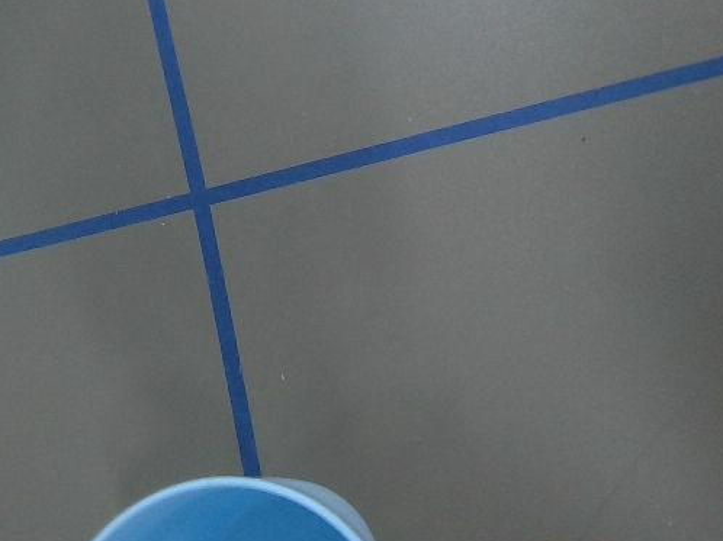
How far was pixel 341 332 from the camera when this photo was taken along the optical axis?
375 millimetres

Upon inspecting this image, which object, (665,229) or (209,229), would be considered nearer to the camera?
(665,229)

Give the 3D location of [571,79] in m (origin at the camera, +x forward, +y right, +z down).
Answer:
(0.373, 0.115, -0.105)

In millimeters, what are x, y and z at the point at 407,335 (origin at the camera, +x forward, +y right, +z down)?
(371, 25, 36)

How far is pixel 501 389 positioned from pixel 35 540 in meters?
0.282

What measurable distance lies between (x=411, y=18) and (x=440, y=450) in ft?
0.797

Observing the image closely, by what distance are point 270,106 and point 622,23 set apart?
0.655 feet

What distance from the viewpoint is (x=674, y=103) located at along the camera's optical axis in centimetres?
36.7

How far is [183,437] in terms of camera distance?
0.380 m

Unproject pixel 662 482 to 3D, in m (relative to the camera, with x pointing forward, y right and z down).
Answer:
(0.351, 0.155, 0.109)

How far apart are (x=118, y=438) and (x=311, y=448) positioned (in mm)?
114

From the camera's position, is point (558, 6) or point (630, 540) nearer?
point (630, 540)

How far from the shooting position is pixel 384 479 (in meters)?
0.366

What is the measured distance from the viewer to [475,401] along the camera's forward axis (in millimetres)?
365

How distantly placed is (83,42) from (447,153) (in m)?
0.233

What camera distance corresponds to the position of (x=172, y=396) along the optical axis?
15.06 inches

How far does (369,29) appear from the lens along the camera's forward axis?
1.273ft

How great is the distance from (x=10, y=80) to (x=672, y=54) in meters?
0.388

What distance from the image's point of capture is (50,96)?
40.7 centimetres

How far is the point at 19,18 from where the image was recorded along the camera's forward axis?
0.414 meters
